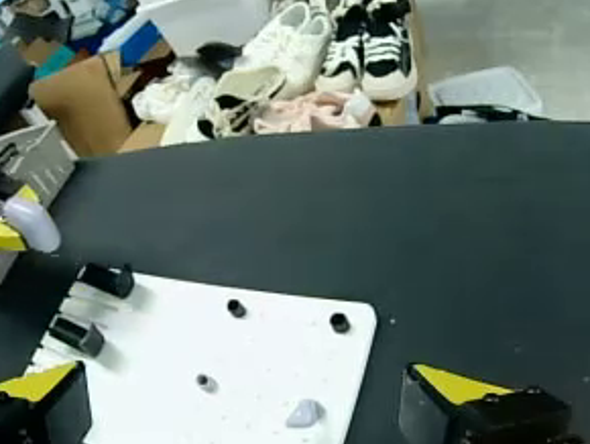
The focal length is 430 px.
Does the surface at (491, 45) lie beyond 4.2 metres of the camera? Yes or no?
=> no
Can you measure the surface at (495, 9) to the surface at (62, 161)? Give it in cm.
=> The distance is about 226.5 centimetres.
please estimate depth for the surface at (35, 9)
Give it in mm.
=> It's 3420 millimetres away.
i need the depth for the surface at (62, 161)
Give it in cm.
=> Maybe 55.1 centimetres.
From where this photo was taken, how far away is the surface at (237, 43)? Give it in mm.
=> Close to 1221 millimetres.
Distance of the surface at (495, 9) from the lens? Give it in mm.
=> The surface at (495, 9) sits about 1943 millimetres away.
